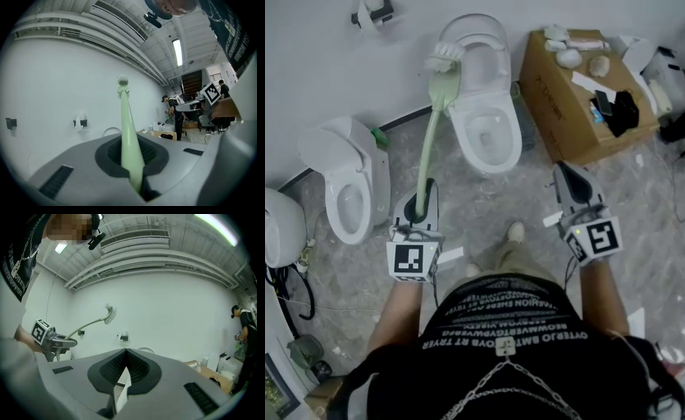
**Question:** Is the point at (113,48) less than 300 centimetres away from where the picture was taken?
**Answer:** Yes.

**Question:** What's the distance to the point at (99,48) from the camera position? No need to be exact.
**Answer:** 91 centimetres.

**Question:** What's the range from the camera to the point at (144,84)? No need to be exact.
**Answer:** 201 centimetres.

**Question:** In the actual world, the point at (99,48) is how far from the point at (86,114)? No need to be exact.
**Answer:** 126 centimetres.

